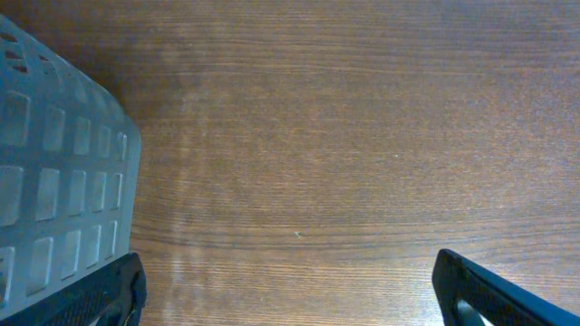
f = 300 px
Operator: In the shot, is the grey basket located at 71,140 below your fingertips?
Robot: no
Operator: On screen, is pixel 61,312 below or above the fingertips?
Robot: below
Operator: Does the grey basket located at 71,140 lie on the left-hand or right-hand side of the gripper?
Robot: left
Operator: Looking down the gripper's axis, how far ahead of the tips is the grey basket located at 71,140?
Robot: about 8.7 cm
